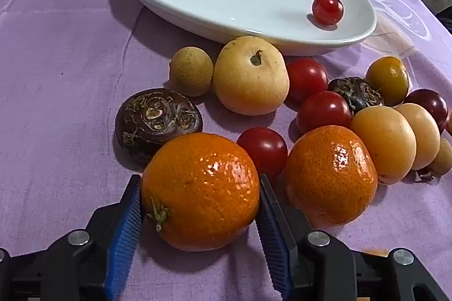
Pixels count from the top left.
If the dark brown fruit near [156, 115] swapped spots with whatever lies at the centre of the frame, would the centre item head left or right?

left

In a horizontally flipped copy of this photo, which side of the dark brown fruit near [156, 115] would the red tomato near [266, 147] be on: right or left?

left

If the items were numbered upward starting from the bottom of the picture, which of the dark brown fruit near [156, 115] or the mandarin near [199, 191] gets the smaller number?

the mandarin

Is it correct to say that the mandarin near [199, 191] sits farther from the camera than the dark brown fruit near [156, 115]?

no

First claim: the red tomato near [266, 147] is nearer the camera than the mandarin near [199, 191]. Second claim: the mandarin near [199, 191] is nearer the camera than the red tomato near [266, 147]. Which is false, the second claim or the first claim?

the first claim

